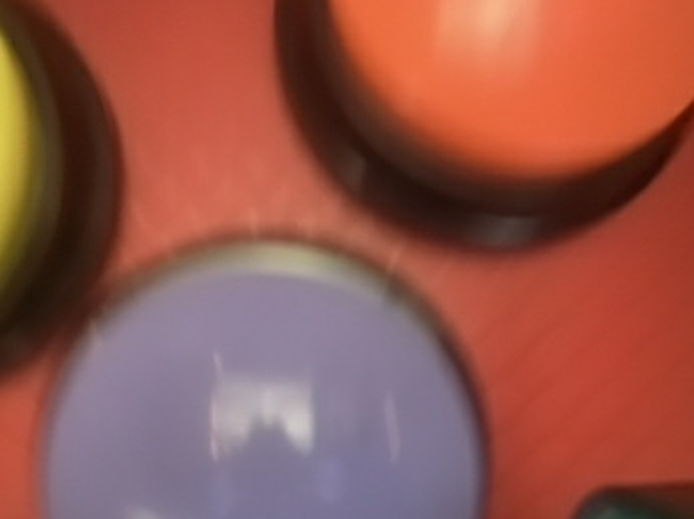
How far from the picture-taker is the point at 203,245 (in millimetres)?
136

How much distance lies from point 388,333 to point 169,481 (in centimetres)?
4.2

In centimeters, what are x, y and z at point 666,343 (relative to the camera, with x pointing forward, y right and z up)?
(14.4, 7.0, -1.8)

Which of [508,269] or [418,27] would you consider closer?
[418,27]

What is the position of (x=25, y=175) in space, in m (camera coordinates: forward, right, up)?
(0.106, -0.052, 0.014)

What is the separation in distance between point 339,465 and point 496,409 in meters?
0.049

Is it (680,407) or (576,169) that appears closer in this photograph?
(576,169)

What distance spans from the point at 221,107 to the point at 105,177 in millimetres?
29

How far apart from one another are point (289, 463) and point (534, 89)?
72mm

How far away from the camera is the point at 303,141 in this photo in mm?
141

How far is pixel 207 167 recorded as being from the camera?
0.460 feet

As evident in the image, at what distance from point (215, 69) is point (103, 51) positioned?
0.024 metres

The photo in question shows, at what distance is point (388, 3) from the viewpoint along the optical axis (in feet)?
0.364

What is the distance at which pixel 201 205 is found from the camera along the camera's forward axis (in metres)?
0.139

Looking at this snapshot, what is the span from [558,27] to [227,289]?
0.068m

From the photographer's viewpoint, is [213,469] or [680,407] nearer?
[213,469]

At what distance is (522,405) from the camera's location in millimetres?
139

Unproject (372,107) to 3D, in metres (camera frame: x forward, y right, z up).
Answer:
(0.116, 0.004, 0.026)

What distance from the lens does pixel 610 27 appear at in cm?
11.2

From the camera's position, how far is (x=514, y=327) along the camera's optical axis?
0.141 m

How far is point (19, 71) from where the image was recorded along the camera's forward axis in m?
0.108
